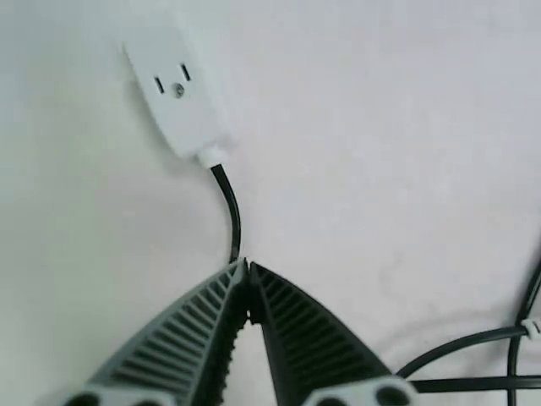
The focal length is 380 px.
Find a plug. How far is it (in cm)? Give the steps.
Pixel: (166, 68)
Opposite edges: (149, 28), (208, 167)
Apparent size = √((208 - 149)² + (167 - 28)²) = 151 px
Real size ≈ 6.6 cm
Depth = focal length · real size / apparent size = 380 · 6.6 / 151 = 16.6 cm
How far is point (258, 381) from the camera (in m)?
0.18
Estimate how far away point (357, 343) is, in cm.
9.1
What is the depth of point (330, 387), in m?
0.08
